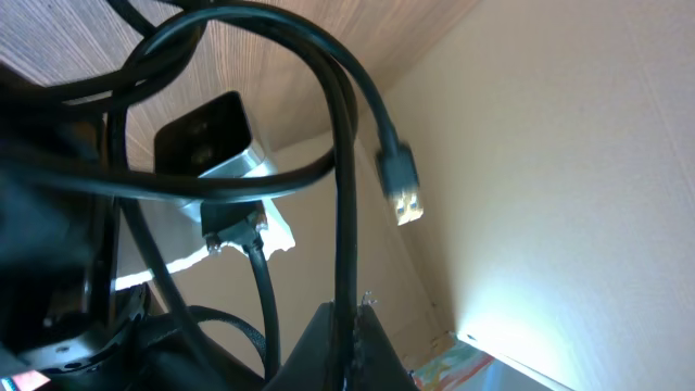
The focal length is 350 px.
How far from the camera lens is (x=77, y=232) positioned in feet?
0.35

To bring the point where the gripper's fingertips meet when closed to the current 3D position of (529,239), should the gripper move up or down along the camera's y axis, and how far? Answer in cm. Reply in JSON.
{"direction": "down", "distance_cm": 4.3}

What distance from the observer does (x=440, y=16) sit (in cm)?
49.4

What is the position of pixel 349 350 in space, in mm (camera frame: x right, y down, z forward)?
(0, 35, 79)

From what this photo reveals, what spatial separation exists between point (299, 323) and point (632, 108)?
2.823ft

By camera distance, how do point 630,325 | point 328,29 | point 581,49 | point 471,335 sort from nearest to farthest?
point 328,29, point 581,49, point 630,325, point 471,335

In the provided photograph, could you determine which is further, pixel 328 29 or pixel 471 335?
pixel 471 335

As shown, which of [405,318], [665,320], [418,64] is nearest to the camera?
[665,320]

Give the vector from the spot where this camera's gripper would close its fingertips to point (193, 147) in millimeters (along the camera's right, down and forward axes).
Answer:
(-62, -54, 49)

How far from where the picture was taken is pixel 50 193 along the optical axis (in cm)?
9.9

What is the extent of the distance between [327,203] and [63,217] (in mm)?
919

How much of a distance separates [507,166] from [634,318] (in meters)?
0.28

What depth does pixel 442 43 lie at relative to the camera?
2.019 ft

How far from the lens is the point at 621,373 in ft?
1.83

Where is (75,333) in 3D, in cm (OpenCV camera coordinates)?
(-8.3, 4.2, 10.6)

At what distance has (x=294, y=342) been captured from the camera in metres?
0.96

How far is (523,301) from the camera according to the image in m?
0.71

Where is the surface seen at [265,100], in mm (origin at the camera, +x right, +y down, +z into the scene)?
(-124, -144, 528)

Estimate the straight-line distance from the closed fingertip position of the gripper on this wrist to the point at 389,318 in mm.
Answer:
1022

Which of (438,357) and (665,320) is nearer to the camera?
(665,320)

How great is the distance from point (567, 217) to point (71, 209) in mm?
597

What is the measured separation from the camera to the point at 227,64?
365mm

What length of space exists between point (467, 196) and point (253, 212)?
0.67m

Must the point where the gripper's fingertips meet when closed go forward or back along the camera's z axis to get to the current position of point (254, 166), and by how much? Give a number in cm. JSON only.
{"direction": "forward", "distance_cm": 3.8}

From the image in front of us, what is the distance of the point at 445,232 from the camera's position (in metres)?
0.88

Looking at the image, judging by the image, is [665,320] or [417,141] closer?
[665,320]

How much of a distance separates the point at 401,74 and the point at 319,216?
0.46 m
